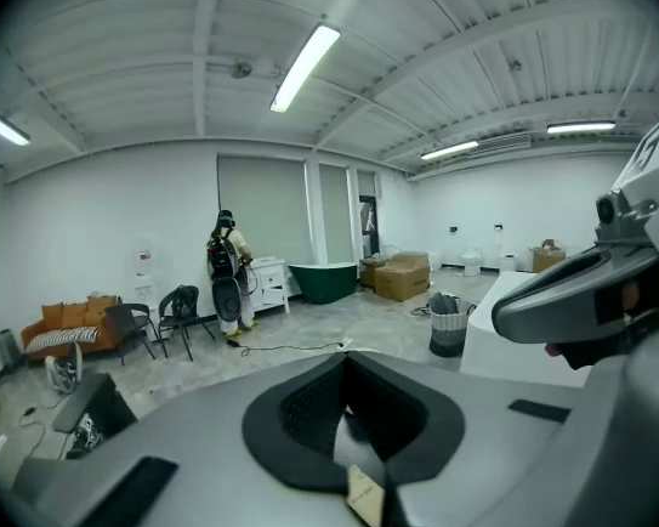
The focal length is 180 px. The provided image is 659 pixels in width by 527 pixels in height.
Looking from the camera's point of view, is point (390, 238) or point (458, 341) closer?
point (458, 341)

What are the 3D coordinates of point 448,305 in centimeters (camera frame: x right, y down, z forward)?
(104.7, 37.3, 141.1)

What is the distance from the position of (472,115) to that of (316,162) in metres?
2.838

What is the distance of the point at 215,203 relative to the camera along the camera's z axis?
2.427 m

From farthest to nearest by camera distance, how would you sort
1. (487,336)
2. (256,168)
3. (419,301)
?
(256,168)
(419,301)
(487,336)

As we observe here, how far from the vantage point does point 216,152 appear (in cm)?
232.6

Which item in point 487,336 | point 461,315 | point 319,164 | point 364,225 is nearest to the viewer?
point 487,336

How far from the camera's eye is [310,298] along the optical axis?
2.858 metres

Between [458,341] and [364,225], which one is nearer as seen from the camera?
[458,341]

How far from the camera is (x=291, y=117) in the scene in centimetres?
227.0

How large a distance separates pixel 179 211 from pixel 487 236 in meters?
5.840

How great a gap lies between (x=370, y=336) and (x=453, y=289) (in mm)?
1961

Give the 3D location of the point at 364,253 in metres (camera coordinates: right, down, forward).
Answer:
(0.853, -0.253, 4.377)

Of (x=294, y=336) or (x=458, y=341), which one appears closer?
(x=458, y=341)

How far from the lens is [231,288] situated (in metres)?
1.754

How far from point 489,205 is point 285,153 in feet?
14.517

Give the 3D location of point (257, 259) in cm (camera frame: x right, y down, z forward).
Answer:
(-112.3, -6.7, 278.6)

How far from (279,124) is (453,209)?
4.236 meters

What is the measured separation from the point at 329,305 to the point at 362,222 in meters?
2.343

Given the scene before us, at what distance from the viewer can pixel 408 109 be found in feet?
6.873

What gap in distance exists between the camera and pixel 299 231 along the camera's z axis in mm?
3272

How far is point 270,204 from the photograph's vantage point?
2947 millimetres

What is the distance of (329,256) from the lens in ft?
11.760
